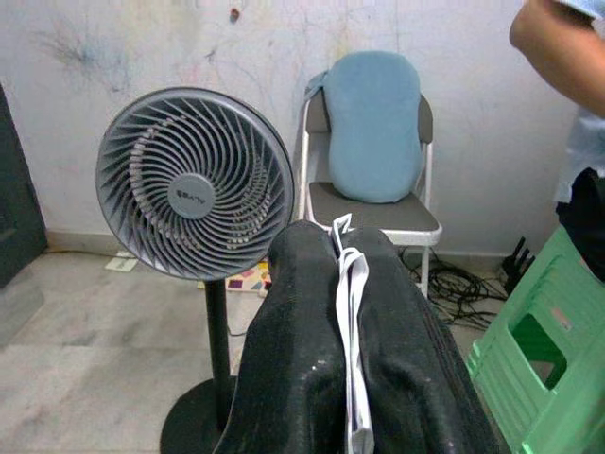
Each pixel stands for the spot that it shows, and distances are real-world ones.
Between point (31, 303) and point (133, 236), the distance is 0.913 meters.
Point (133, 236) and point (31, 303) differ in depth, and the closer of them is point (133, 236).
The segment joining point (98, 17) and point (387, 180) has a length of 0.942 meters.
